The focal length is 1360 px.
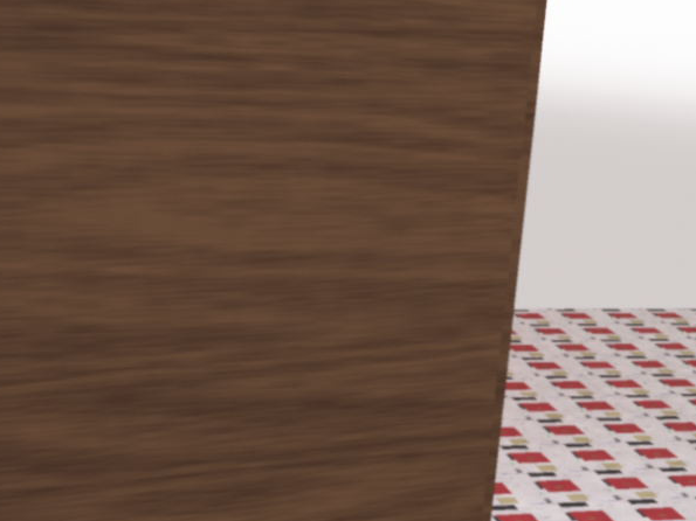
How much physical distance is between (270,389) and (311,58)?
0.090 meters

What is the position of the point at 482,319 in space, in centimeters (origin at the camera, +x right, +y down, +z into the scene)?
(3.9, 1.7, 39.4)

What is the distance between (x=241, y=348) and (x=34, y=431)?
0.058 meters

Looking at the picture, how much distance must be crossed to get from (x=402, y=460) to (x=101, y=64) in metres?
0.146

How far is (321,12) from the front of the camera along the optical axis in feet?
1.145

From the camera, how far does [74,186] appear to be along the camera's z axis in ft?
1.091

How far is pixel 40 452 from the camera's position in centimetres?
34.6

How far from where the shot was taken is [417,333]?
0.386 metres

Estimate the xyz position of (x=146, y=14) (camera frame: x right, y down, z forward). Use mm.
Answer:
(-49, -60, 330)

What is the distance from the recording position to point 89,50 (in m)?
0.326

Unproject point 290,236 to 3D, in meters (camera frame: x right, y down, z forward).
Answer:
(-0.015, -0.006, 0.361)

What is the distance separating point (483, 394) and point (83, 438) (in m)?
0.120

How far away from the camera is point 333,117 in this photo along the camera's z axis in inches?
14.09

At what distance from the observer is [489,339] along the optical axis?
39.7cm

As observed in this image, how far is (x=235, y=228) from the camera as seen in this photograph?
0.354 metres

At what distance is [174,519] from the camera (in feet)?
1.204
